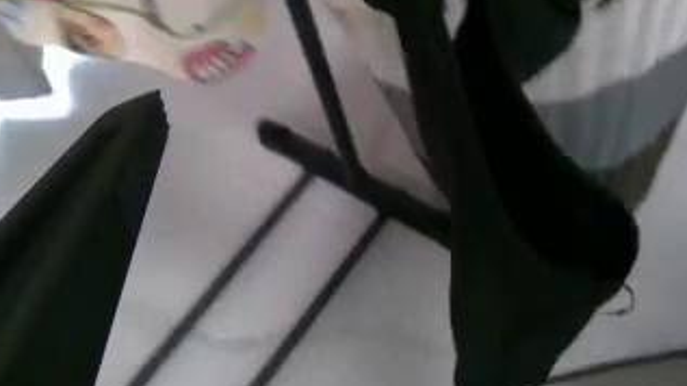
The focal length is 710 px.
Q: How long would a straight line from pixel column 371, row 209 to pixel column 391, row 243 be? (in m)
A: 0.066 m
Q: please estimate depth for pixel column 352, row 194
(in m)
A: 1.096 m
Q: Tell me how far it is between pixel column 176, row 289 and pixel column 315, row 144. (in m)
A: 0.302 m
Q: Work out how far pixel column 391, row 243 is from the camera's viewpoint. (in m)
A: 1.041 m
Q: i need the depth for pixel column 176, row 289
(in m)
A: 1.063 m
